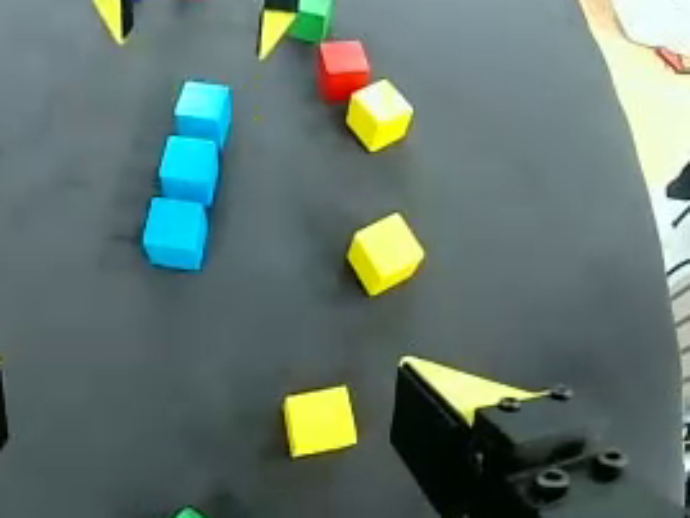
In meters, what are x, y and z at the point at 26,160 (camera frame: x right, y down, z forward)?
(-0.219, -0.065, 0.323)

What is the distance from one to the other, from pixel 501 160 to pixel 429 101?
0.070 meters

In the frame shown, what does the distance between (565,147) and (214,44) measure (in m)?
0.289

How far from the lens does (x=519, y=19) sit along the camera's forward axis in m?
0.451

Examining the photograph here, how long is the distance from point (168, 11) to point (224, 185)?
0.602ft

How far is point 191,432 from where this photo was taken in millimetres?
274

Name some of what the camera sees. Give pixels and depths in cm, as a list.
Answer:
- yellow cube [321, 421]: 26.1 cm

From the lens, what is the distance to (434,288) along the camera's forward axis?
13.00 inches

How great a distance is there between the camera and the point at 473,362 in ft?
1.029

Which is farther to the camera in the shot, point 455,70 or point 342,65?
point 455,70

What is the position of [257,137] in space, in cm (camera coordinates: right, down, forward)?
(-5.9, -8.3, 35.7)

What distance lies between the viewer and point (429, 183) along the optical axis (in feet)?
1.185

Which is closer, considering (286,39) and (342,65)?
(342,65)

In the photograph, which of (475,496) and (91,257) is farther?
(91,257)

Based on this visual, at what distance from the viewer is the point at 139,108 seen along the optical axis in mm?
355

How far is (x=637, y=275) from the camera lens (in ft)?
1.160

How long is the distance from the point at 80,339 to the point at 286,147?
0.599 feet

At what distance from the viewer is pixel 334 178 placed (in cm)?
35.2
